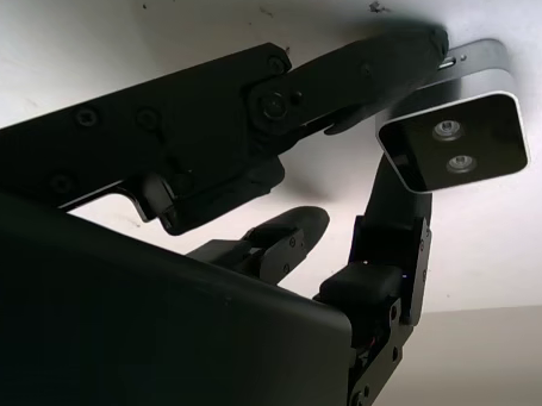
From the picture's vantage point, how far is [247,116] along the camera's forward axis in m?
0.089

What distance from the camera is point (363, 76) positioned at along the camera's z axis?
0.325 feet

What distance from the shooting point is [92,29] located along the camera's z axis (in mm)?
137

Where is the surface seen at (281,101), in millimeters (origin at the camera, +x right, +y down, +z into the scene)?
(2, -20, 91)

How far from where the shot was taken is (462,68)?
12.2 cm

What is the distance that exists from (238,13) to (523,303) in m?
0.535

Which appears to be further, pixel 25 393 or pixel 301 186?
pixel 301 186

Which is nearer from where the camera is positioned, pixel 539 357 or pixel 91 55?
pixel 91 55

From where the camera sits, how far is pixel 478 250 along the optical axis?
1.101 feet

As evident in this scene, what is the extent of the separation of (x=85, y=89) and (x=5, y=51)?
2.5 cm

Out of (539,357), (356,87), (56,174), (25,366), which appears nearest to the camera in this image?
(25,366)

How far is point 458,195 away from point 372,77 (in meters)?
0.162

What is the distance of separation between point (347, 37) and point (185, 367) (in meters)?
0.104

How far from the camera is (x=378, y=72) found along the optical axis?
10.1 cm

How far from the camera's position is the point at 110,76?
157mm

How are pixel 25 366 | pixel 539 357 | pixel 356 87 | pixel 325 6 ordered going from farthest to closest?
pixel 539 357 → pixel 325 6 → pixel 356 87 → pixel 25 366

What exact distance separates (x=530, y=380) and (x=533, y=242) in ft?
1.172

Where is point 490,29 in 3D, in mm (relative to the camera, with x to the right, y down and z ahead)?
(62, -50, 126)

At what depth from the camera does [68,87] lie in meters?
0.163

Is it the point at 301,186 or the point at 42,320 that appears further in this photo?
the point at 301,186

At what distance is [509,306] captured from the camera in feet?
1.811

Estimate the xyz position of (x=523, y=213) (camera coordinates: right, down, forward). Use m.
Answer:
(0.150, 0.006, 0.263)

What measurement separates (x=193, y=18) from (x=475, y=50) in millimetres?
79
